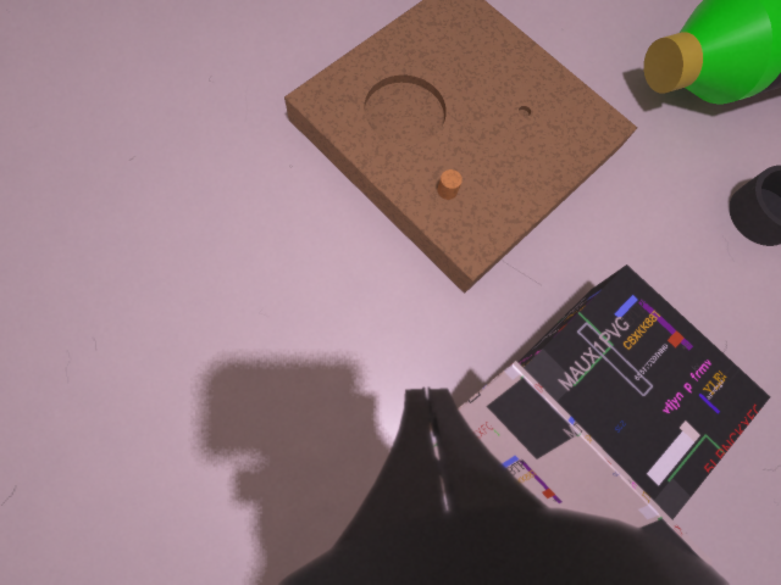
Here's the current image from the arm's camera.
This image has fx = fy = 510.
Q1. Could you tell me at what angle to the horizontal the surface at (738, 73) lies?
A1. approximately 74°

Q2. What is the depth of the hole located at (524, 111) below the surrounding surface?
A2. approximately 0.3 centimetres

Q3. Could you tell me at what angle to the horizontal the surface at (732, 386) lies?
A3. approximately 0°

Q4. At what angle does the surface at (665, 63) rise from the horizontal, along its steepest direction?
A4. approximately 90°

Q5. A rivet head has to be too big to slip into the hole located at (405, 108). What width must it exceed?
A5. approximately 4.6 centimetres

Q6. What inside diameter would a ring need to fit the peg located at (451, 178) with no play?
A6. approximately 1.1 centimetres

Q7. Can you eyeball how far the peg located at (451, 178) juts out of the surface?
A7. approximately 1.2 centimetres

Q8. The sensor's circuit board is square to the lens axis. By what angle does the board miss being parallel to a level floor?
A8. approximately 18°

